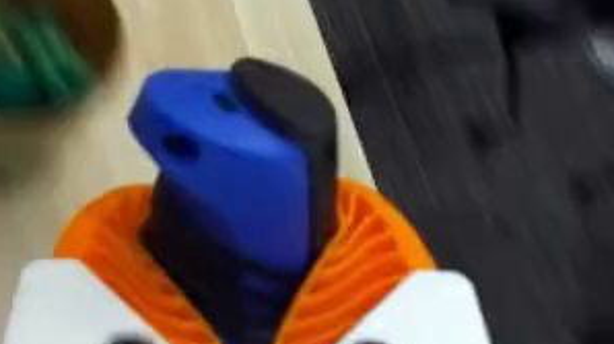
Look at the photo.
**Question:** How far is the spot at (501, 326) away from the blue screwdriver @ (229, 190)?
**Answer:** 1.87 meters.

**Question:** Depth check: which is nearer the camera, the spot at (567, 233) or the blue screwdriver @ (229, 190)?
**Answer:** The blue screwdriver @ (229, 190).

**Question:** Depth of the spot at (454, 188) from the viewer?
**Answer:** 2.03 meters.

